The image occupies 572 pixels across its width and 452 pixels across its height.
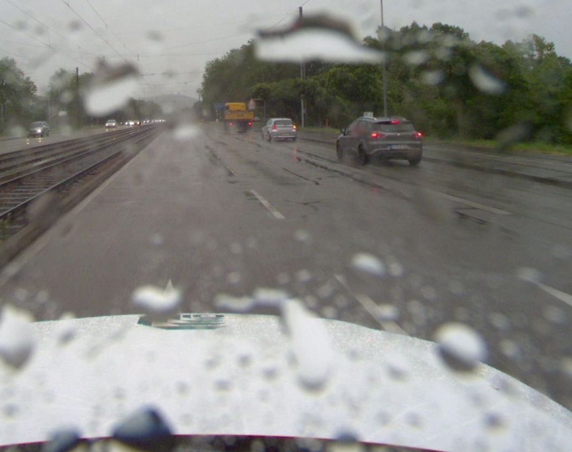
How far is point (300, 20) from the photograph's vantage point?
4859 centimetres

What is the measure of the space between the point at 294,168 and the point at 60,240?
32.3 ft

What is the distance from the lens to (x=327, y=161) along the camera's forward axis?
59.7 ft

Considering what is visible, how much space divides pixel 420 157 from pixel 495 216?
7284 millimetres

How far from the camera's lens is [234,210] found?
8.89m

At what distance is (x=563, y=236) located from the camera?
7451mm

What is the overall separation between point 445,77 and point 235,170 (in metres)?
12.7

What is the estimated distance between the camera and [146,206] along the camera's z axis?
9.00 meters

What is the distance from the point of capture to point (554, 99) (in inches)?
889

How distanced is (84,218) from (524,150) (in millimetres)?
15618

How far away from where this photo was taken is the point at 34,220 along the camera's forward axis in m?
8.02

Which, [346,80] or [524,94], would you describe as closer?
[524,94]

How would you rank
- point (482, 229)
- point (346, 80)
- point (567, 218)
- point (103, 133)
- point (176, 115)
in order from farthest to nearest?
point (103, 133) → point (176, 115) → point (346, 80) → point (567, 218) → point (482, 229)

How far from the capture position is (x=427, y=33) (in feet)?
217

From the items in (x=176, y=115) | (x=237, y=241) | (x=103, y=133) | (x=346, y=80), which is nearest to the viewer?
(x=237, y=241)

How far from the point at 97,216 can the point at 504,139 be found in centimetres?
2092

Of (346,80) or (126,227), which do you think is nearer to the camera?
(126,227)

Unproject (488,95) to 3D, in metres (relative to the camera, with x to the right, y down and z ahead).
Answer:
(8.93, -6.01, 25.96)

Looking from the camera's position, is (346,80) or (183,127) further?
(183,127)

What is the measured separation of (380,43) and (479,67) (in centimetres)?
4784

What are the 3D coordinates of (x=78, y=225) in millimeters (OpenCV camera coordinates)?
(-3032, 42, 7439)

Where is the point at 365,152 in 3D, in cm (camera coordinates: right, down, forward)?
(222, -221, 1662)

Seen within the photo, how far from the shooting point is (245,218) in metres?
8.20
